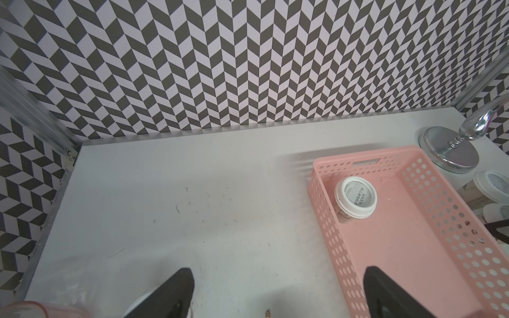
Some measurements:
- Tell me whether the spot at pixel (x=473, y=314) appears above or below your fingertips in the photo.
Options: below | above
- below
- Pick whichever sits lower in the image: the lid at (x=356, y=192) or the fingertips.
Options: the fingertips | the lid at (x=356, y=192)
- the fingertips
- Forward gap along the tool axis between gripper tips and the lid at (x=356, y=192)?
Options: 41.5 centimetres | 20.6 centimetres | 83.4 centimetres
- 20.6 centimetres
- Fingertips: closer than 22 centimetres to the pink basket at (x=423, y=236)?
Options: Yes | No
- No
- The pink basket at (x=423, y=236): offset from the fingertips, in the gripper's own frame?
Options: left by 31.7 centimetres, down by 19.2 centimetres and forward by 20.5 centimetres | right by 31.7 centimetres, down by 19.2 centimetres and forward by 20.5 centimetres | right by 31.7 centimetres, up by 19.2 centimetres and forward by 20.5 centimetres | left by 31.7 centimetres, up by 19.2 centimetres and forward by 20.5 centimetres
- right by 31.7 centimetres, down by 19.2 centimetres and forward by 20.5 centimetres
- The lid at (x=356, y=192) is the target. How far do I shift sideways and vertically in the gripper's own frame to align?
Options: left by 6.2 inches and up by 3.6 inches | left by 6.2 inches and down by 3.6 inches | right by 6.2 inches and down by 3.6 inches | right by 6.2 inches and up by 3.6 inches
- right by 6.2 inches and down by 3.6 inches
